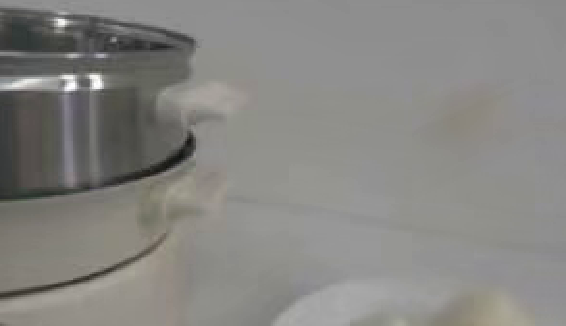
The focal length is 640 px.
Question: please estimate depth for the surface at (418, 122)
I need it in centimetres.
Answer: About 73.2 cm

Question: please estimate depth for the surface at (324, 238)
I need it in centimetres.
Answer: About 71.1 cm

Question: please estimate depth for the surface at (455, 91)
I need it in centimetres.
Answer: About 71.8 cm

